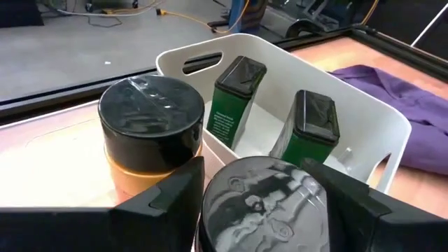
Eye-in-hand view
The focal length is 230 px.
- Vector, fingertips to the glossy printed lid, camera axes x right, y down, z forward, cm.
= 0.4, 0.7, -3.1
